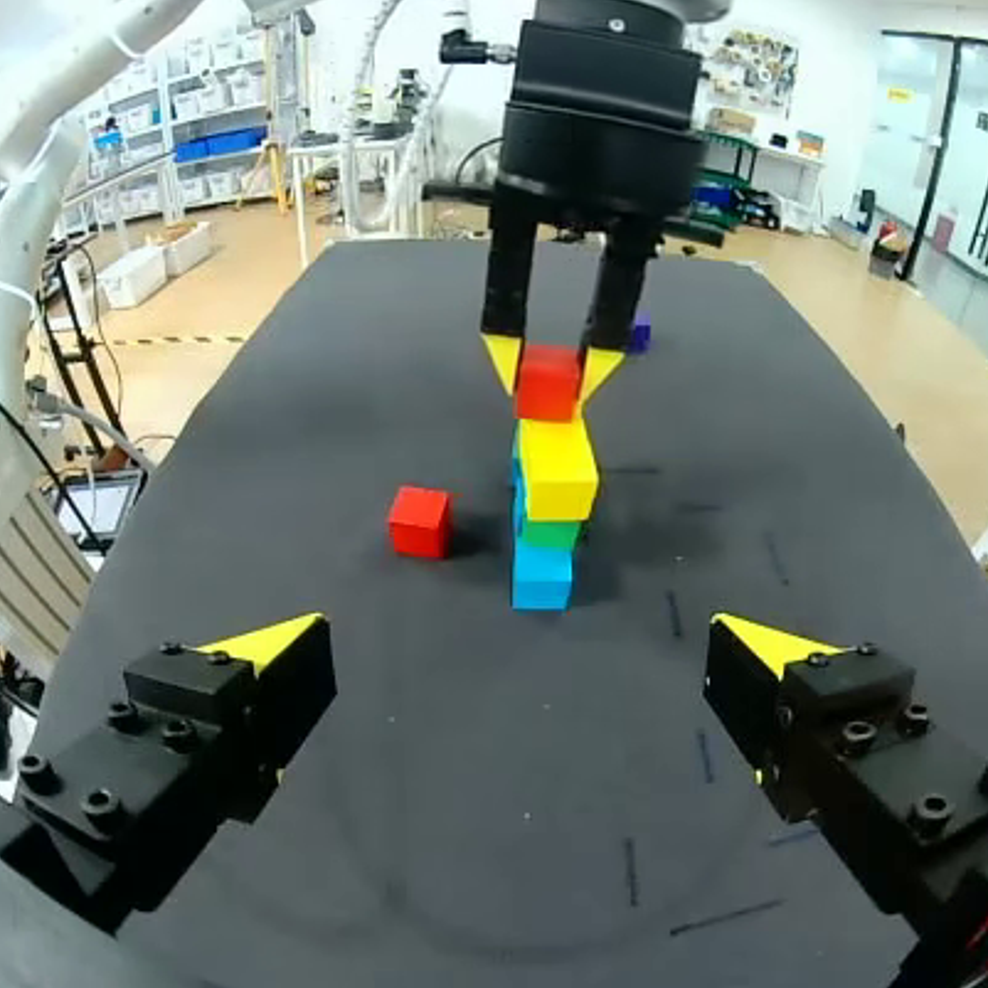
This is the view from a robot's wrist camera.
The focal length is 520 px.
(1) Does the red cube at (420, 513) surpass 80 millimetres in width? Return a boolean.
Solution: False
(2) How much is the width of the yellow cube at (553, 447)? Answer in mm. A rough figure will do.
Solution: 34
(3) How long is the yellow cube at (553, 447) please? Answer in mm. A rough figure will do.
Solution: 50
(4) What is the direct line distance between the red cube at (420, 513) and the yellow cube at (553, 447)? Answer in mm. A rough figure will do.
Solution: 93
